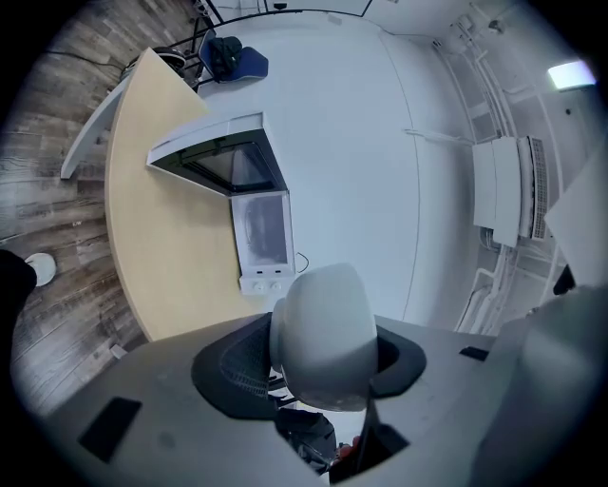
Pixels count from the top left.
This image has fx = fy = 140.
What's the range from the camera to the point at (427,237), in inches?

44.4 in

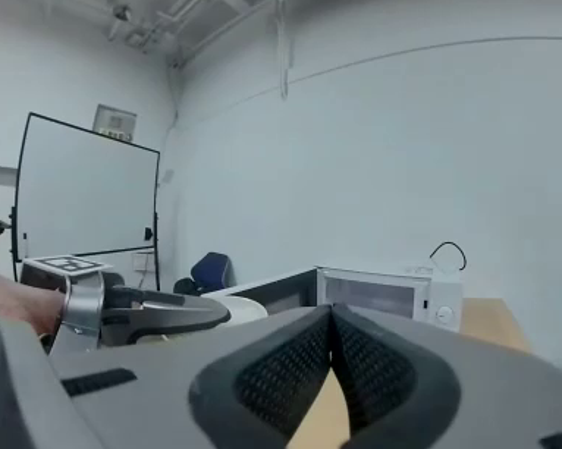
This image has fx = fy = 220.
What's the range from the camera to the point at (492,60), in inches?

22.9 in

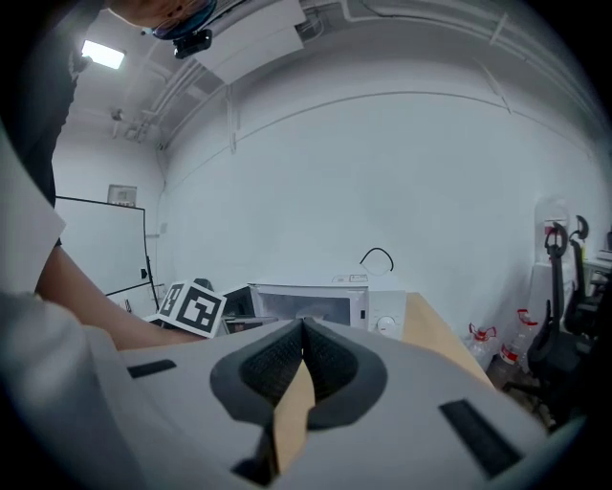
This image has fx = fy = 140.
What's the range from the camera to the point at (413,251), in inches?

26.9 in

